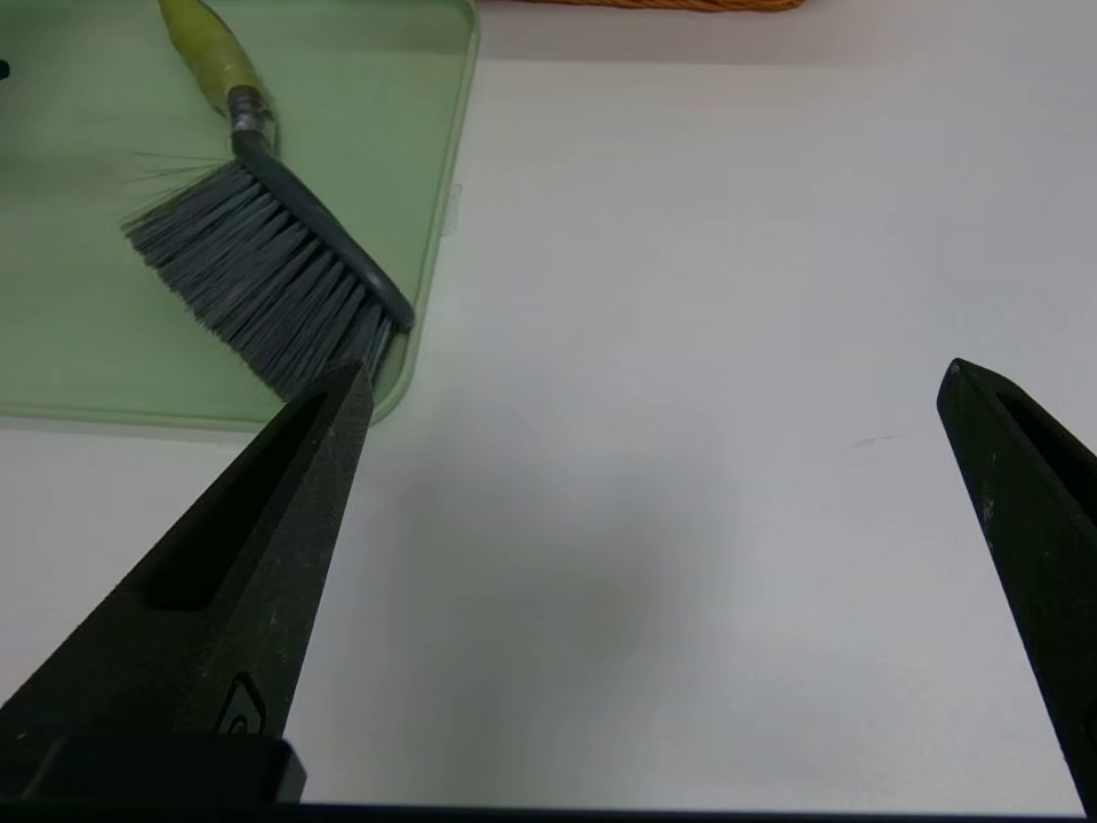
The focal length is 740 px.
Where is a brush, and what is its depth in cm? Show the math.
Position in the image: (245, 244)
Endpoints: (148, 266), (291, 173)
Span in the image = sqrt((291 - 148)^2 + (266 - 173)^2) = 171 px
True span ≈ 6.9 cm
Depth = focal length * true span / span in the image = 740 * 6.9 / 171 = 29.9 cm
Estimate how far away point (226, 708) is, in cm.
7.0
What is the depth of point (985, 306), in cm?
33.0
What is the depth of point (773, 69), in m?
0.39
